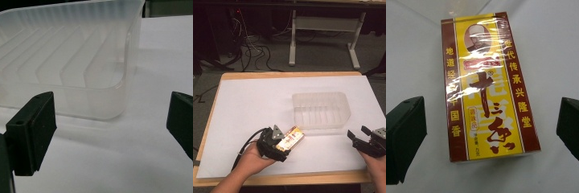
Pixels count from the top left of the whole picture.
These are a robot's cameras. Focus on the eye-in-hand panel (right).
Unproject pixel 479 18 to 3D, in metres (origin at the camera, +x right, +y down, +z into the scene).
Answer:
(-0.003, -0.069, 0.154)

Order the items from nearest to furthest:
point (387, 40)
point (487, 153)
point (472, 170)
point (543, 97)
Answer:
point (487, 153)
point (472, 170)
point (543, 97)
point (387, 40)

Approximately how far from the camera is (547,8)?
0.192 metres

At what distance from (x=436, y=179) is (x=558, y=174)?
0.092m

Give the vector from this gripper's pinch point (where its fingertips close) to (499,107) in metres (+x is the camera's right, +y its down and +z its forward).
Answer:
(0.008, 0.000, 0.010)

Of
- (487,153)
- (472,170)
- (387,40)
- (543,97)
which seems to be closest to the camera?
(487,153)

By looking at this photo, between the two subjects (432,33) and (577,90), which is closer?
(577,90)

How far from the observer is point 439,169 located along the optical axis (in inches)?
5.22

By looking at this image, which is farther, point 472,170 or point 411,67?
point 411,67

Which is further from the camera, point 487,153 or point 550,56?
point 550,56

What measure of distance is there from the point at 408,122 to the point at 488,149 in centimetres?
5.7

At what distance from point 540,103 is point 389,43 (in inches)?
6.25

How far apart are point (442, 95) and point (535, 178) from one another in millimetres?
100

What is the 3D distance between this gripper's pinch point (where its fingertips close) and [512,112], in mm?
19

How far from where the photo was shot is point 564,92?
0.157m

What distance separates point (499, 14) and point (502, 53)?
4.1 centimetres

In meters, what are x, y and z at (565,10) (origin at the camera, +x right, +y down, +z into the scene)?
(0.089, -0.092, 0.191)

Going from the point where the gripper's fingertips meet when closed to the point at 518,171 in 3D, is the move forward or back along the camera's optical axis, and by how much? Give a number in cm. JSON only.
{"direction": "forward", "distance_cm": 1.9}

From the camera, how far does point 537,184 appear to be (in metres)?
0.130

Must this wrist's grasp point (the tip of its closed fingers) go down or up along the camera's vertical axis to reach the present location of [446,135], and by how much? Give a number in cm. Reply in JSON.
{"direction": "down", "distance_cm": 2.4}

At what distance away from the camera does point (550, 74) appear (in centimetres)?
16.3

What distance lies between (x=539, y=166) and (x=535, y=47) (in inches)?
4.33

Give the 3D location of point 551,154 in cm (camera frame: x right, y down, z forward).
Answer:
(5.3, 4.5, 13.8)

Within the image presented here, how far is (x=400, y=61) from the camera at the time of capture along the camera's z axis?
16.7 cm

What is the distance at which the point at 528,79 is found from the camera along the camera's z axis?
0.529ft

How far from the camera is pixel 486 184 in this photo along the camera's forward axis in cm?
13.0

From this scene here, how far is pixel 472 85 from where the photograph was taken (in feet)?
0.428
